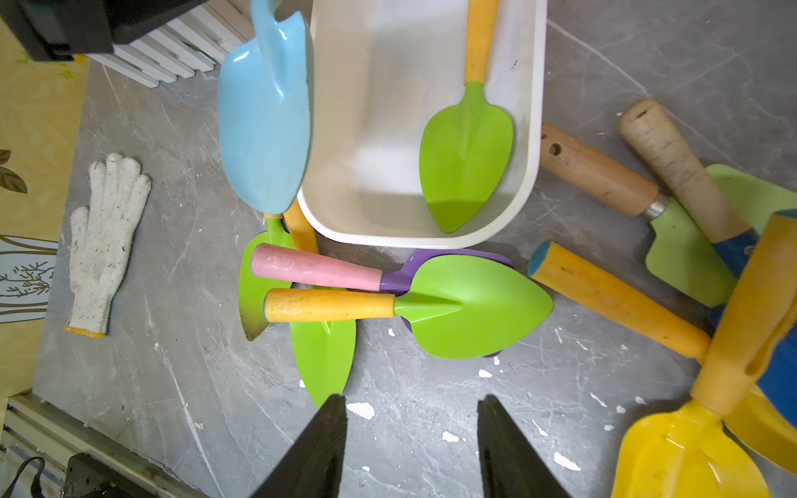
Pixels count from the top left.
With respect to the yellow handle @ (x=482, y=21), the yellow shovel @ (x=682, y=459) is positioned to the right in the frame.
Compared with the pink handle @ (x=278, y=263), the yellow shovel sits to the right in the photo.
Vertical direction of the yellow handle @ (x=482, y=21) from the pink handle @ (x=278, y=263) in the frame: up
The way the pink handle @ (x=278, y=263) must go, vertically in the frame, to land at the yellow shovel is down.
